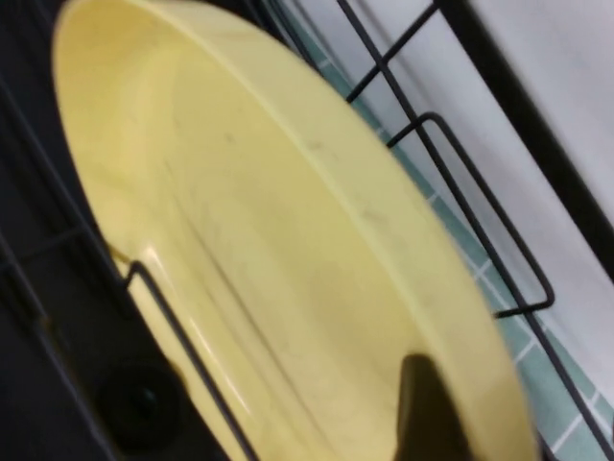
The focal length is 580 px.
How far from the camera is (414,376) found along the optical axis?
10.2cm

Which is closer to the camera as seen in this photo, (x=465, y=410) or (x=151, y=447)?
(x=465, y=410)

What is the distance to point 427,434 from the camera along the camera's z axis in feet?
0.28

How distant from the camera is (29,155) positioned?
0.868 feet

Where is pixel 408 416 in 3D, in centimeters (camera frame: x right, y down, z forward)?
(1.7, 2.8, 9.0)

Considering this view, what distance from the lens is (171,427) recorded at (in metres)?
0.26

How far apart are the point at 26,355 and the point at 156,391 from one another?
0.06 m

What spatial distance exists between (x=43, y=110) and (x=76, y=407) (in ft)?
0.44

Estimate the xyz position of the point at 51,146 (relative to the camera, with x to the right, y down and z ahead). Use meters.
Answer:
(-0.113, -0.041, 0.267)

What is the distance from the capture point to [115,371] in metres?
0.26

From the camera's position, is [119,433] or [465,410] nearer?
[465,410]

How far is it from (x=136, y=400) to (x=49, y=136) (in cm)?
12.6

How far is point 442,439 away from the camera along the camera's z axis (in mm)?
84

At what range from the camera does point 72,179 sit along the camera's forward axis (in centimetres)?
26.6

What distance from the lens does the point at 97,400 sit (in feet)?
0.82

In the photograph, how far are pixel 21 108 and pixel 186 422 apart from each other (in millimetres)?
161

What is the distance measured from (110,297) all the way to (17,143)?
0.267 feet

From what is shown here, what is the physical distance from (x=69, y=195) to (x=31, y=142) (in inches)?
1.17

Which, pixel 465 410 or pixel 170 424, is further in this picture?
pixel 170 424

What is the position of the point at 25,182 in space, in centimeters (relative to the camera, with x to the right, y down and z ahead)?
(-12.3, -2.4, 26.2)

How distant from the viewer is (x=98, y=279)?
26.2cm
